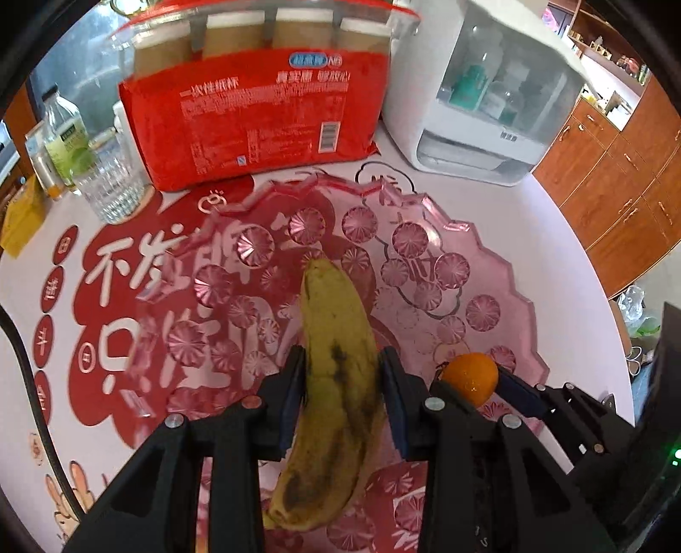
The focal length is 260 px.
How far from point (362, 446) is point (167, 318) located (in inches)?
5.09

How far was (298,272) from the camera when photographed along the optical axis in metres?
0.206

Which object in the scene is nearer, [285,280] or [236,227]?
[236,227]

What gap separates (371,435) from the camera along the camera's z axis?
0.094 metres

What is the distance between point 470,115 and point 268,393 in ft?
1.073

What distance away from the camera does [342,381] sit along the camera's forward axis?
96 mm

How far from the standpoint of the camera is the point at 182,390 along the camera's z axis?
0.419 ft

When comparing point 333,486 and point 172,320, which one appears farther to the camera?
point 172,320

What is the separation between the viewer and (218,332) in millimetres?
165

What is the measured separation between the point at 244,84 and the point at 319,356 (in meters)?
0.236

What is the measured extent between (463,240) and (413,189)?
0.476 feet

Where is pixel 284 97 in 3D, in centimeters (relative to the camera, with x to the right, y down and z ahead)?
(-5.2, -18.4, 19.9)

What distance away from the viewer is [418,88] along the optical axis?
0.748ft

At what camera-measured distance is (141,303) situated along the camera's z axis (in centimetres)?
12.2

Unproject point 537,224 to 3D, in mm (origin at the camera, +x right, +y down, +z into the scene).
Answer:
(331, -106, 334)

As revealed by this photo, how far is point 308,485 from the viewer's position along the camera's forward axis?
81mm

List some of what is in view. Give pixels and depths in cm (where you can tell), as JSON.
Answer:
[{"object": "pink glass bowl", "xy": [490, 264]}, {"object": "spotted banana", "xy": [336, 383], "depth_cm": 9.6}]

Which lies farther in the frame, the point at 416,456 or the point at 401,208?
the point at 401,208
